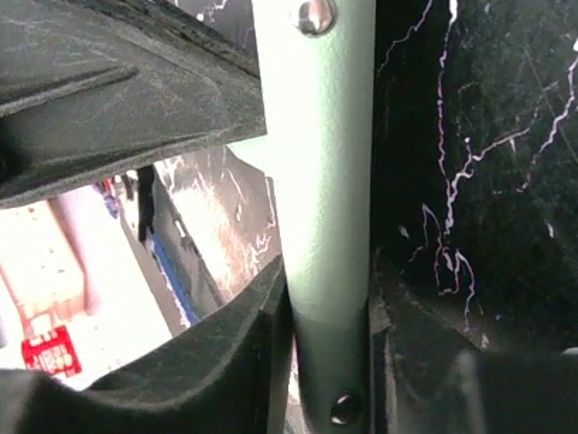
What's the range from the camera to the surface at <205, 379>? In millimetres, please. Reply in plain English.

The depth of the surface at <205, 379> is 73 mm.

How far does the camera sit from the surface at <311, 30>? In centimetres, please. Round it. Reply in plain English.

The camera sees the surface at <311, 30> at a depth of 10 cm.

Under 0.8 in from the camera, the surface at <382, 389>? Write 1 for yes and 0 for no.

0

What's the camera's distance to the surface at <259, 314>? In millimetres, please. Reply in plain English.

The depth of the surface at <259, 314> is 102 mm.

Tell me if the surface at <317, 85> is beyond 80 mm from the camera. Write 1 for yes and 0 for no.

1

